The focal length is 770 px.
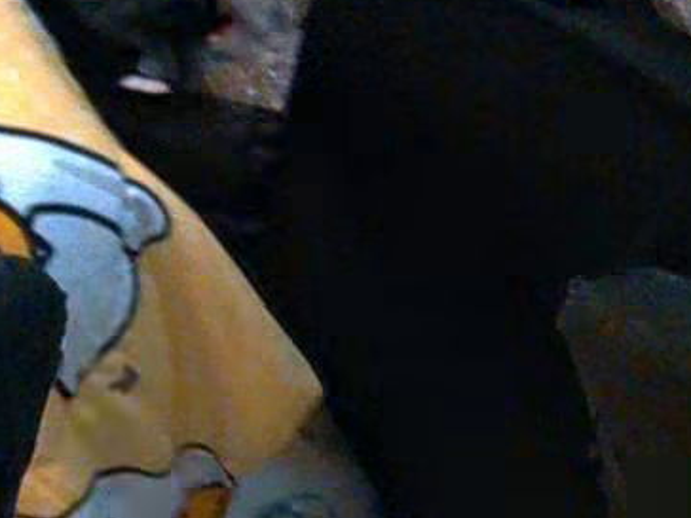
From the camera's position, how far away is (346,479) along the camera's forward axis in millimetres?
878

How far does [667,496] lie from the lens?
8.4 cm

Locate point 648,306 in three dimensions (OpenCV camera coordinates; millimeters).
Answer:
(32, 5, 88)

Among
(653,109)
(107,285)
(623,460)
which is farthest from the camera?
(653,109)

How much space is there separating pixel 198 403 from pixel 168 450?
0.035 meters

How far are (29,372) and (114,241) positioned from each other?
33.4 cm

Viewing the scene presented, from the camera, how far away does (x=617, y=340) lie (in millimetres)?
90

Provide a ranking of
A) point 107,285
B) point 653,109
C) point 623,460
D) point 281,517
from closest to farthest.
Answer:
point 623,460 < point 107,285 < point 653,109 < point 281,517

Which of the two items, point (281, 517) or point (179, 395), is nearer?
point (179, 395)

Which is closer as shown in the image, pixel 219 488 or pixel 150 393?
pixel 150 393

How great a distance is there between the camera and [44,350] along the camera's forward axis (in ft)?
0.289

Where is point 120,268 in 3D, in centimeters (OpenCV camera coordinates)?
(-12.2, 0.5, 40.9)

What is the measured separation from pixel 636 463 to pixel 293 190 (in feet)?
2.568

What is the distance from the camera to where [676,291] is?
0.295ft

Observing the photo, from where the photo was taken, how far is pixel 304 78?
32.10 inches

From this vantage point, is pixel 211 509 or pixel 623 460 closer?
pixel 623 460

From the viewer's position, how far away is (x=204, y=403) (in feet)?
1.611

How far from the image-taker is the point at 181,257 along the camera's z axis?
440mm

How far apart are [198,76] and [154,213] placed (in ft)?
2.193

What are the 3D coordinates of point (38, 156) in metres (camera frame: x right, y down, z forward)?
(-0.155, -0.052, 0.378)

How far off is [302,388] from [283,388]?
1.7cm

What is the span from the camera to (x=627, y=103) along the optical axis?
49.7 centimetres
